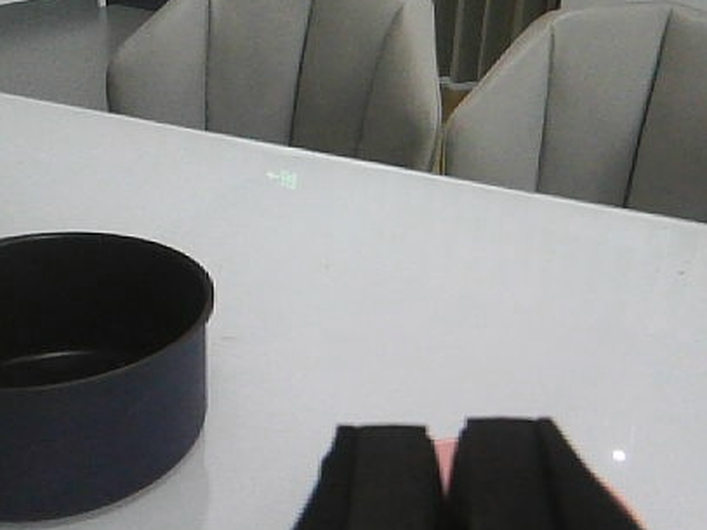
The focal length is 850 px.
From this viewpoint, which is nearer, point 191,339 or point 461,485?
point 461,485

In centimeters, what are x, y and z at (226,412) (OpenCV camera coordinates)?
(-7.7, 9.1, 53.6)

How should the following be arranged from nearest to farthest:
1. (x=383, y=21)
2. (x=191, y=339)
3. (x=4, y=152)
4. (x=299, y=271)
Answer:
(x=191, y=339), (x=299, y=271), (x=4, y=152), (x=383, y=21)

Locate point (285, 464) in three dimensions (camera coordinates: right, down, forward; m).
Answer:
(-0.038, 0.114, 0.494)

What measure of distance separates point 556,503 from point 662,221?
0.788 m

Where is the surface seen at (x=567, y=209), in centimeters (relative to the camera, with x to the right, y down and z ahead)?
(21.7, -5.6, 84.7)

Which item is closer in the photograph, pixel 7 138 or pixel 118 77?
pixel 7 138

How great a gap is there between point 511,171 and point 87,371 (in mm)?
683

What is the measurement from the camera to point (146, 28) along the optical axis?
3.925 feet

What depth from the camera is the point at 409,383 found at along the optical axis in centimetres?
57.0

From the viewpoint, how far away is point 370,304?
2.174 ft

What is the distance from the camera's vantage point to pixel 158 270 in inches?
21.33

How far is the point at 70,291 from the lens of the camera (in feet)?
1.837

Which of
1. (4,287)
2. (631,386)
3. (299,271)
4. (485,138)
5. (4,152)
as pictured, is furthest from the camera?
(485,138)

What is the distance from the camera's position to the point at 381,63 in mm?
1145

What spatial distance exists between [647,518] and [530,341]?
0.603 feet

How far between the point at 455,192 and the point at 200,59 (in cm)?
51.2

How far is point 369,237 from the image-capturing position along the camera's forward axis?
30.58 inches

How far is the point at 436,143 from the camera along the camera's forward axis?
1086mm

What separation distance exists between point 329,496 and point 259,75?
46.14 inches

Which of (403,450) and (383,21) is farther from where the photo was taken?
(383,21)

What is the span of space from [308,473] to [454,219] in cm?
38.5

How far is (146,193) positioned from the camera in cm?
84.4
